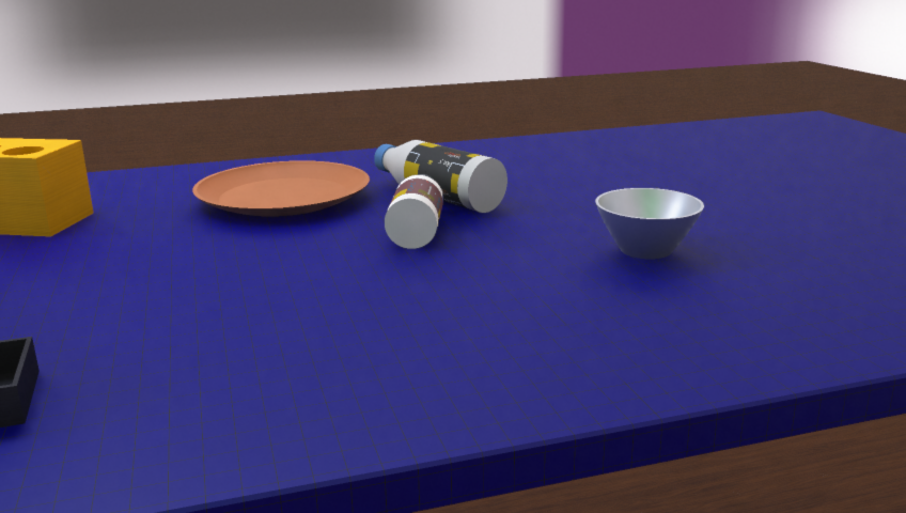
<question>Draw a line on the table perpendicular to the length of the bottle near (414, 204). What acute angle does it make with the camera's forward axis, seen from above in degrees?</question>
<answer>86</answer>
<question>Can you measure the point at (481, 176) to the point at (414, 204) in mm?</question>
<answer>114</answer>
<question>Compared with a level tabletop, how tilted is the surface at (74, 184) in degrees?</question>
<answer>90</answer>
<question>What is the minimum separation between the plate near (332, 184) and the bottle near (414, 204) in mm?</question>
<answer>52</answer>
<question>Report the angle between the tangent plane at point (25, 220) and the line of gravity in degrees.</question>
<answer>0</answer>
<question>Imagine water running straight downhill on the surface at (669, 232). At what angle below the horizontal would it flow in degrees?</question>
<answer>63</answer>
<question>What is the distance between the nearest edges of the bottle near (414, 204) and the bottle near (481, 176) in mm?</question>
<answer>6</answer>
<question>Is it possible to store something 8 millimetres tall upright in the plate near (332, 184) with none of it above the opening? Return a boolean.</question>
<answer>true</answer>
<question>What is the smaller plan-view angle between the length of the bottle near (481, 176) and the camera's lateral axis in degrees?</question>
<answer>48</answer>
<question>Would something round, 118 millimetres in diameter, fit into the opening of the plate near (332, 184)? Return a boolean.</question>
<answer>true</answer>
